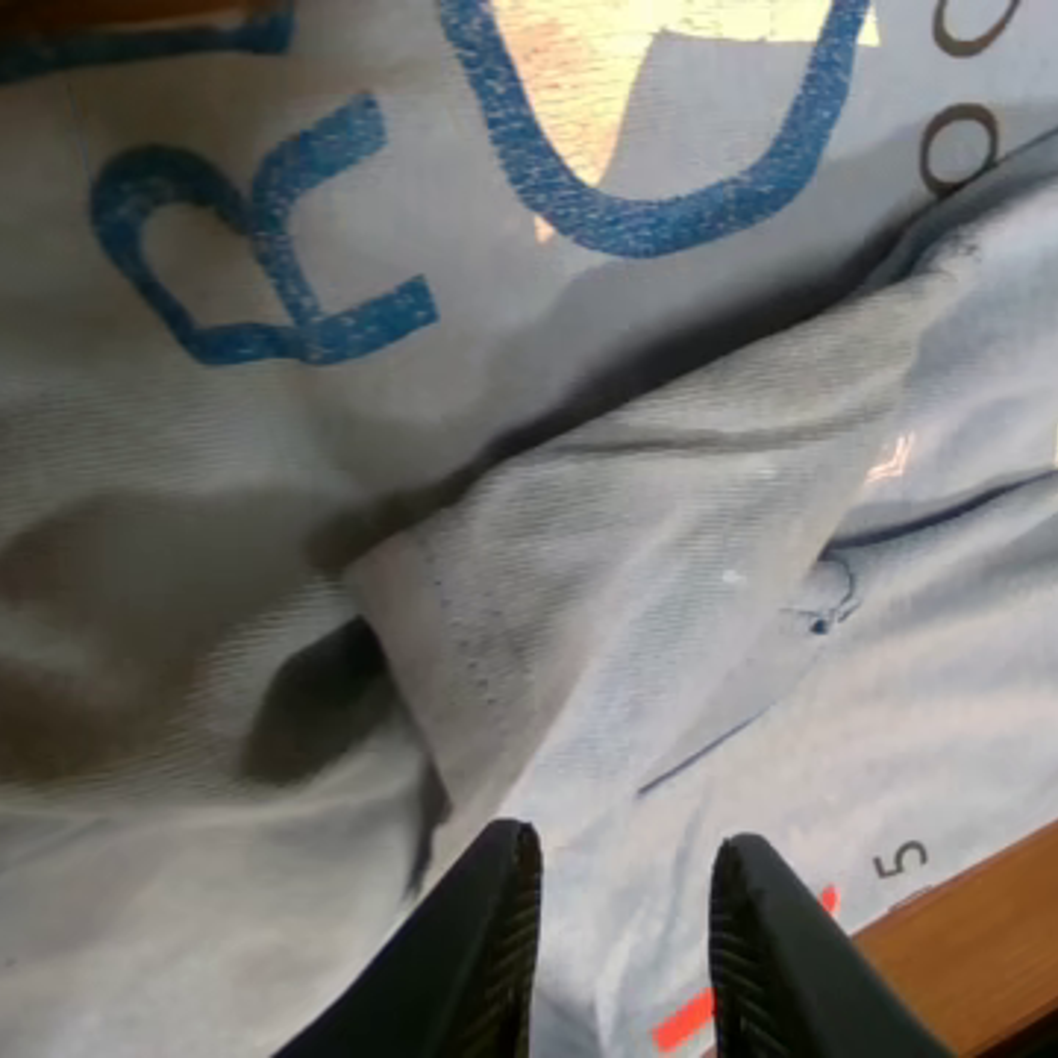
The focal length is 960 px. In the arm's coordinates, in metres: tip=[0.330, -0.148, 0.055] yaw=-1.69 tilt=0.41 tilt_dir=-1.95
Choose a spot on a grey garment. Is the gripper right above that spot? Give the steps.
Grey garment: pixel (809, 630)
Where the gripper would land: (496, 609)
Error right in the image ≈ 0.061 m
Error up in the image ≈ -0.028 m
Image right, in the arm's axes = (cos(yaw), sin(yaw)) = (cos(-1.69), sin(-1.69)) = (-0.119, -0.993)
Image up, in the arm's axes = (-sin(yaw), cos(yaw)) = (0.993, -0.119)
Move = error right × image right + error up × image up = 0.061 × (-0.119, -0.993) + (-0.028) × (0.993, -0.119) = (-0.035, -0.057) m
Target = tip + move = (0.330, -0.148) + (-0.035, -0.057) = (0.295, -0.205) m
Length of the move = √((-0.035)² + (-0.057)²) = 0.067 m
Lined up (within 0.02 m)? 0.067 ≥ 0.02, so no
